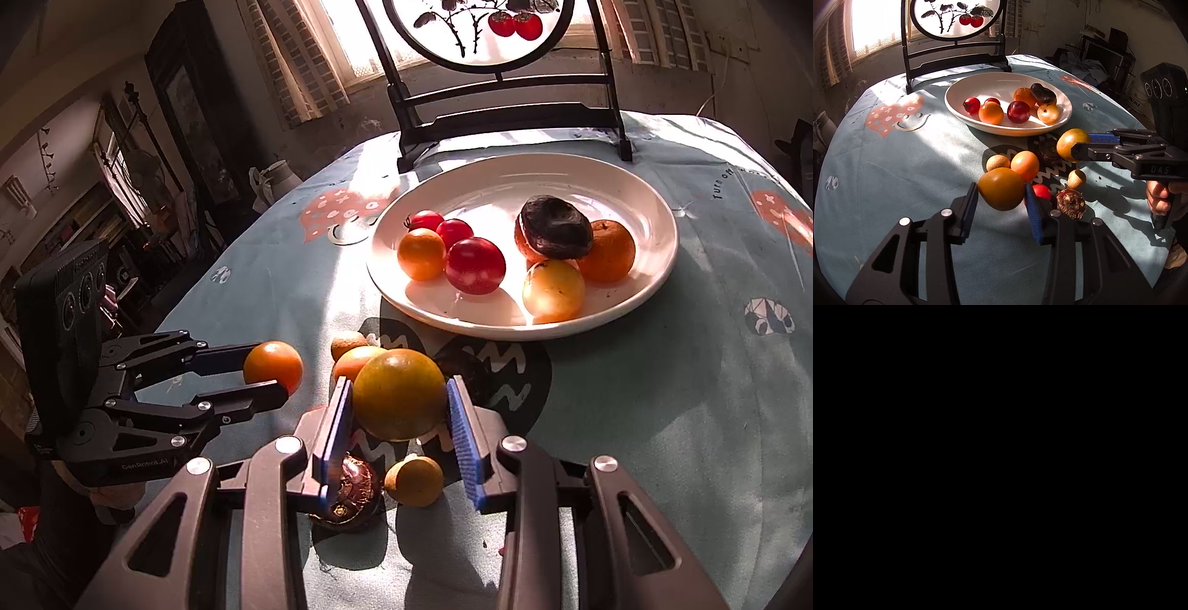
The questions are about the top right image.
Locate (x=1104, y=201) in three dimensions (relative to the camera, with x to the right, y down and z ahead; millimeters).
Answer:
(145, 74, 154)

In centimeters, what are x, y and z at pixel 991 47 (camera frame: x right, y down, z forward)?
(-7.1, -80.8, 95.1)

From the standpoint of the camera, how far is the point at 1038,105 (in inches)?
11.32

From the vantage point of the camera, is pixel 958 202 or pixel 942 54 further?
pixel 942 54

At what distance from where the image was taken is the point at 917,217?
128mm

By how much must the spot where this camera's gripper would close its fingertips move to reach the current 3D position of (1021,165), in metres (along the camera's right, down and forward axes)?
(0.023, -0.016, 0.028)

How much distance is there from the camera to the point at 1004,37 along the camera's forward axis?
40.5cm

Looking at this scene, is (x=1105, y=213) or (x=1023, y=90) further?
(x=1023, y=90)

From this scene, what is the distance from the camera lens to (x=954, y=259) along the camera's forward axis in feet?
0.34

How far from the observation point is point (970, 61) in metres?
0.43

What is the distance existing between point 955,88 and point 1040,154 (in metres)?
0.23

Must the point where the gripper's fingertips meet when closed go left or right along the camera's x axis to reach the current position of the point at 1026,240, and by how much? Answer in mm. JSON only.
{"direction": "right", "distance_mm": 26}

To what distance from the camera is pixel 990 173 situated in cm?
11.7

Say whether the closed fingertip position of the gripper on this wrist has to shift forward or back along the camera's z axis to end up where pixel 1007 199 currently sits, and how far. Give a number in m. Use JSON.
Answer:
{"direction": "back", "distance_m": 0.025}

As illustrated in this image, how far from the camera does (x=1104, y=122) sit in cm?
27.8

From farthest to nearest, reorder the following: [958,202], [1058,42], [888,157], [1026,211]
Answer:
[1058,42], [888,157], [1026,211], [958,202]

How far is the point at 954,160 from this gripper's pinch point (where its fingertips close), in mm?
85

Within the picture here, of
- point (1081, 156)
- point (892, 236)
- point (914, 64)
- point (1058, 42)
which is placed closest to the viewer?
point (892, 236)

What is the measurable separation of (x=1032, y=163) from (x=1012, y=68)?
1.544 ft

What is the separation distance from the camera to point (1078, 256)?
0.11 m

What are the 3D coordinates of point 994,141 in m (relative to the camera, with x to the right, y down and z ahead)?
(-0.009, -0.010, 0.213)

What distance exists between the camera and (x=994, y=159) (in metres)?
0.17

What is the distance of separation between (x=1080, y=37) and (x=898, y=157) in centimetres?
189.7

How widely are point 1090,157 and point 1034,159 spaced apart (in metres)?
0.07

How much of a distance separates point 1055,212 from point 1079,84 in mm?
510

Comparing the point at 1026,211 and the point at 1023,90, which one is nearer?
the point at 1026,211

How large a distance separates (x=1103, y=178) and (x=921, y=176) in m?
0.27
